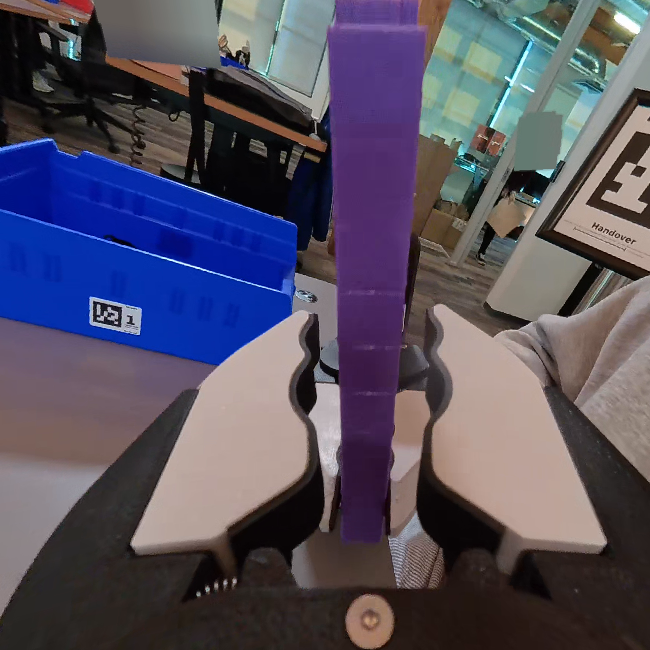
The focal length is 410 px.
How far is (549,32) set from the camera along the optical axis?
4.62 m

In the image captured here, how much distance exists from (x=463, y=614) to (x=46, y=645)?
0.172ft

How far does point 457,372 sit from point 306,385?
36 mm

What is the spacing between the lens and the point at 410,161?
0.09m

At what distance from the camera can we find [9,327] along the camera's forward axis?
38.1 cm

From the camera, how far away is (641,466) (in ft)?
0.82

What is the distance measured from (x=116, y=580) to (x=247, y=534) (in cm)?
1.8

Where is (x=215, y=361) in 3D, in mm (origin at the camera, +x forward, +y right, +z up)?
(414, -101, -38)

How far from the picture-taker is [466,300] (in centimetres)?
327.8

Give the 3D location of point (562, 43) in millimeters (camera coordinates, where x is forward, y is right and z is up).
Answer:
(3248, 1990, 2308)

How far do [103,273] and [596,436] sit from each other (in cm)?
37.2

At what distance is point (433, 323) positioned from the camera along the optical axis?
114 mm

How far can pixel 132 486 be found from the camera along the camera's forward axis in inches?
2.95

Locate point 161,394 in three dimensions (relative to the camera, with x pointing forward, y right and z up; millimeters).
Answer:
(366, -133, -61)

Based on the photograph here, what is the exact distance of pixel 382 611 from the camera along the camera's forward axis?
1.94 inches

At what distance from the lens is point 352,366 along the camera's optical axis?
128 millimetres
